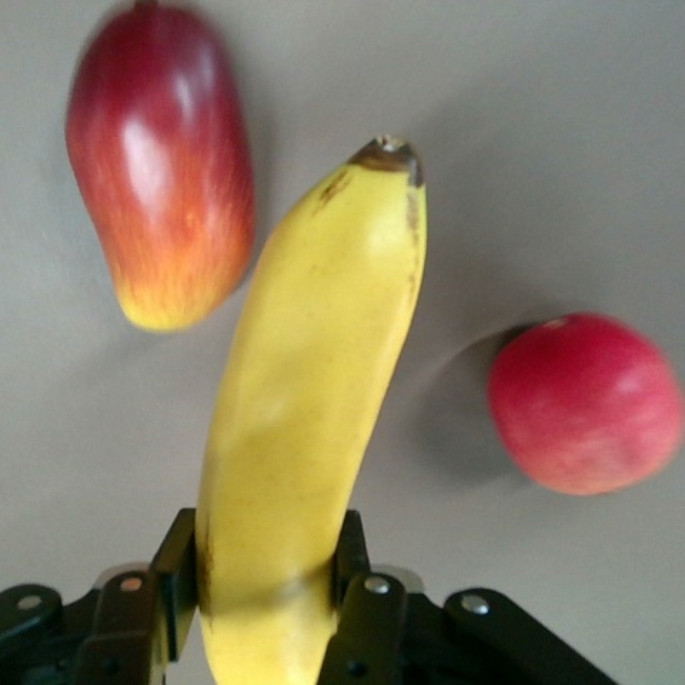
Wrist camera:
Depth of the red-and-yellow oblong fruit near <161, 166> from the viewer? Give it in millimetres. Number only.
192
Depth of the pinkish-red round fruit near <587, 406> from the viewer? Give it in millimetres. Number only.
219
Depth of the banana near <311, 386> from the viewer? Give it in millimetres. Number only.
120
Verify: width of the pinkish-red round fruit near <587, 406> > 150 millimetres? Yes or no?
No.
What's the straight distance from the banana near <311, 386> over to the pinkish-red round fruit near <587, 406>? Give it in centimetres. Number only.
15
